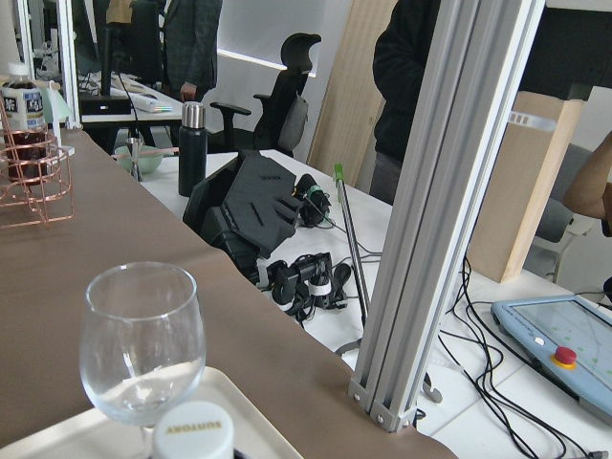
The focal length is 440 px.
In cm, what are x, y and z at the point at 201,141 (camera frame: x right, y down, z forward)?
(-27.1, -22.3, 113.0)

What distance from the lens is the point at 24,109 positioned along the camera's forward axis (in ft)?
2.89

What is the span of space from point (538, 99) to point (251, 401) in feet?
2.52

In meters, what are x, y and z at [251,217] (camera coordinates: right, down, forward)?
(-0.103, -0.019, 0.809)

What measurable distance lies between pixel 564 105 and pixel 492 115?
2.107 feet

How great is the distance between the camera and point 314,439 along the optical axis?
420mm

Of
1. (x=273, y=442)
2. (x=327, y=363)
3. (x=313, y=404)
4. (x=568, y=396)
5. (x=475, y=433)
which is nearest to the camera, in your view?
(x=273, y=442)

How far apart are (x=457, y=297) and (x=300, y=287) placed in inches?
14.00

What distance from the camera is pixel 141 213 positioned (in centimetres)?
81.8

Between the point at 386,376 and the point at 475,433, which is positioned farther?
the point at 475,433

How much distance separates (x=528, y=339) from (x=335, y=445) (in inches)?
18.54

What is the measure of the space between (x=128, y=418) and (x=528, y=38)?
357mm

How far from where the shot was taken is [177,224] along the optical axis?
795 mm

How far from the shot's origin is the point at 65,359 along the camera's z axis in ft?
1.55

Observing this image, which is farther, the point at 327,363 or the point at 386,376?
the point at 327,363

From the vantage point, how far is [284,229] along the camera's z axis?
2.795 feet

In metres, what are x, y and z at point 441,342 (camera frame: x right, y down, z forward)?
(0.230, 0.197, 0.757)

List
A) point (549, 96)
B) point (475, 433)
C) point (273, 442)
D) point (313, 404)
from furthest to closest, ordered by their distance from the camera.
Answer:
point (549, 96), point (475, 433), point (313, 404), point (273, 442)

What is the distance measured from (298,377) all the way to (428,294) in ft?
0.65

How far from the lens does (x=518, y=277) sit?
1006 millimetres

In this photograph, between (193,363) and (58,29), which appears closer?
(193,363)

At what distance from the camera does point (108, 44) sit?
1.92 metres

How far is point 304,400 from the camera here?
463mm
